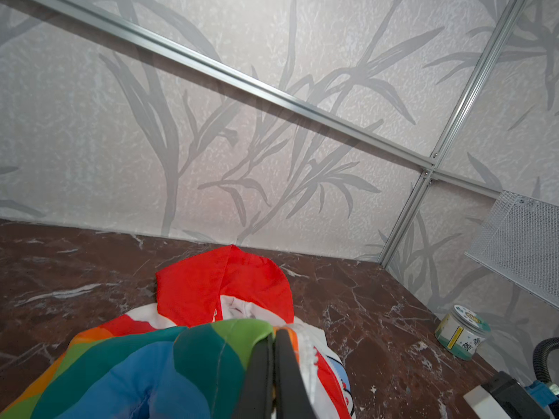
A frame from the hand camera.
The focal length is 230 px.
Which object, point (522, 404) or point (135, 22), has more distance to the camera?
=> point (135, 22)
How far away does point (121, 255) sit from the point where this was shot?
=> 477 millimeters
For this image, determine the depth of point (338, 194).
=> 779 millimeters
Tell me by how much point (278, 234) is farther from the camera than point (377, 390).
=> 345 millimeters
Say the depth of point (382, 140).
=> 708 millimeters
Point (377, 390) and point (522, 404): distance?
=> 249 millimeters
